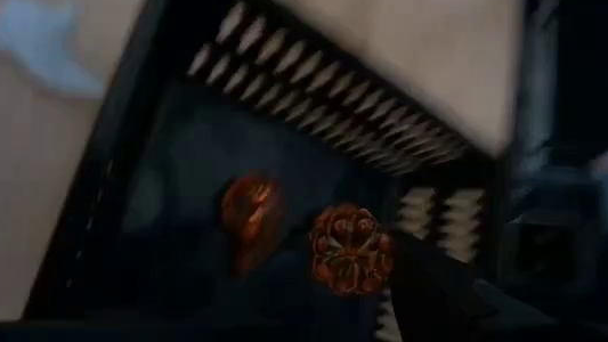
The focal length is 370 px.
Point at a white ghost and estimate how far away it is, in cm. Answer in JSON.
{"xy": [31, 30], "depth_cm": 11.4}
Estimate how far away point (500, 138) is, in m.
0.287
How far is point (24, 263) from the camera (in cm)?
11.0
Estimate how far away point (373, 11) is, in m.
0.208
